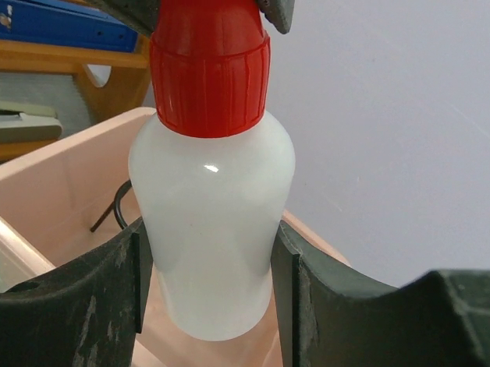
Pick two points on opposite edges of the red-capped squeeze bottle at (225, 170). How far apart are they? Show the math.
Real span: about 5.3 cm
Edges: (129, 170), (293, 170)
Span in pixels = 293 - 129 = 164 px
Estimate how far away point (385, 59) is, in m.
0.38
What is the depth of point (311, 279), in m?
0.08
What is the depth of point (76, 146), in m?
0.28
